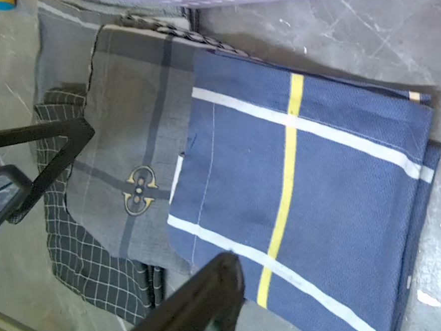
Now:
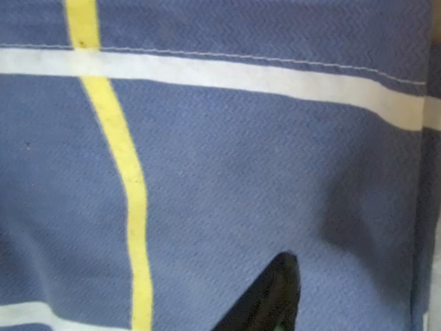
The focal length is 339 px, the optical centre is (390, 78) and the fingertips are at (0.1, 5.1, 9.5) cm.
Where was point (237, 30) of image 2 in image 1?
[354, 121]
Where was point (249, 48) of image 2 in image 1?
[357, 129]
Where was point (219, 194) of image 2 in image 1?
[327, 193]
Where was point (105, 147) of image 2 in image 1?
[282, 158]
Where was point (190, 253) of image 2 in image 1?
[309, 219]
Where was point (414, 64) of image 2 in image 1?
[419, 151]
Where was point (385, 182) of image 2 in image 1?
[401, 199]
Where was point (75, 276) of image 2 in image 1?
[247, 221]
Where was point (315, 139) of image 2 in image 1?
[375, 175]
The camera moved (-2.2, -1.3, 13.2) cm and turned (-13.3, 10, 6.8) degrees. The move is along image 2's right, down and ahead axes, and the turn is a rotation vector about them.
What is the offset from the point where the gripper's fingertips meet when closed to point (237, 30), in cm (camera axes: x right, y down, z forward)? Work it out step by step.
In image 1: (354, 121)
Lens distortion: small
Without the rotation = (354, 121) rotated by (13.3, -10, -6.8) degrees = (293, 50)
Disparity in x = 293 - 237 = 56 px
Pixels from centre = 293 - 390 = -97 px
Depth = (focal length * move right - pixels from centre * move ahead) / disparity = (339 * (-2.2) - (-97) * 13.2) / 56 = (-745.8 - (-1280.4)) / 56 = 534.6 / 56 = 9.5 cm
Right of the camera: about -4.4 cm
Down from the camera: about -1.2 cm
From the fingertips = (right, down, depth) - fingertips = (-4.4, -1.2, 9.5) - (0.1, 5.1, 9.5) = (-4.5, -6.3, 0.0) cm
If I closed now, would that point be between the fingertips? no
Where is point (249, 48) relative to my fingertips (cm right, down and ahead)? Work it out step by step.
In image 1: (357, 129)
Lens distortion: small
Without the rotation = (357, 129) rotated by (13.3, -10, -6.8) degrees = (298, 57)
Disparity in x = 298 - 249 = 49 px
Pixels from centre = 298 - 390 = -92 px
Depth = (focal length * move right - pixels from centre * move ahead) / disparity = (339 * (-2.2) - (-92) * 13.2) / 49 = (-745.8 - (-1214.4)) / 49 = 468.6 / 49 = 9.6 cm
Right of the camera = (x - centre x) * depth / focal length = (249 - 390) * 9.6 / 339 = -4.0 cm
Down from the camera = (y - centre y) * depth / focal length = (48 - 78) * 9.6 / 339 = -0.8 cm
From the fingertips = (right, down, depth) - fingertips = (-4.0, -0.8, 9.6) - (0.1, 5.1, 9.5) = (-4.1, -5.9, 0.1) cm
If I closed now, would that point be between the fingertips? no
